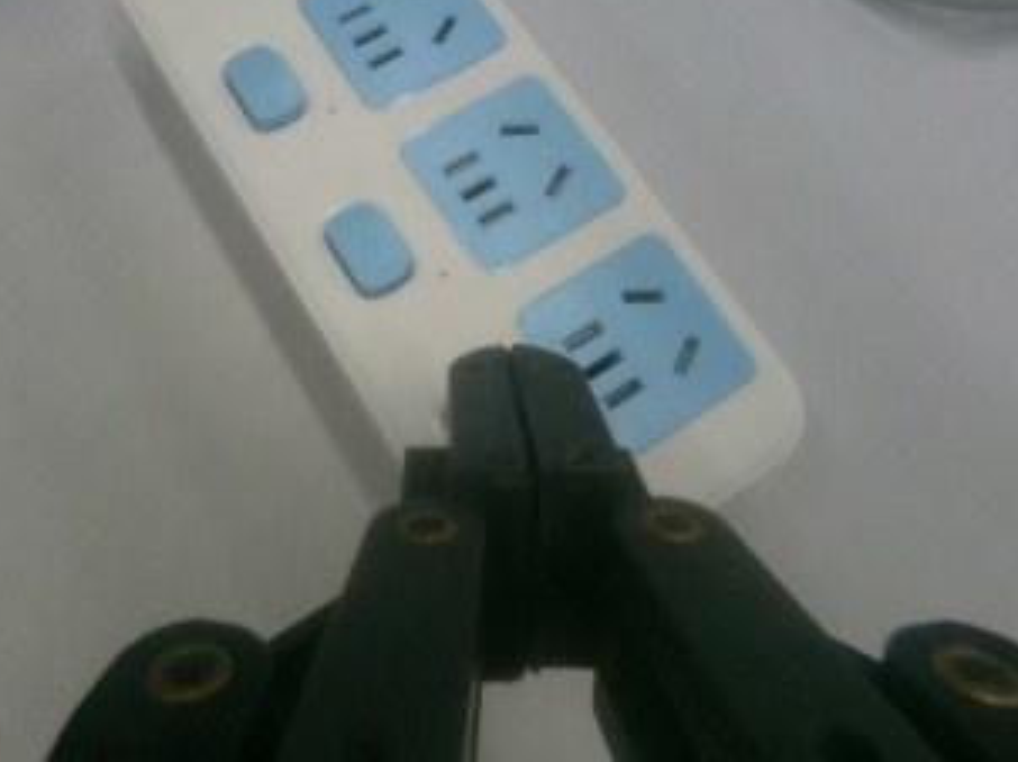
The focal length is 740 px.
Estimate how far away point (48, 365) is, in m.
0.161
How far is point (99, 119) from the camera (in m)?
0.177
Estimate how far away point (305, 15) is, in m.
0.152
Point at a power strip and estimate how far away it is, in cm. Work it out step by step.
Pixel: (466, 227)
Edges: (310, 311), (584, 109)
Apparent size = √((584 - 310)² + (311 - 109)²) = 340 px
Actual size ≈ 6.9 cm
Distance from the camera = focal length × actual size / apparent size = 740 × 6.9 / 340 = 15.0 cm
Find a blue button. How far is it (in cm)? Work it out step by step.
Pixel: (257, 75)
Edges: (240, 100), (291, 75)
Apparent size = √((291 - 240)² + (100 - 75)²) = 57 px
Actual size ≈ 1.1 cm
Distance from the camera = focal length × actual size / apparent size = 740 × 1.1 / 57 = 14.3 cm
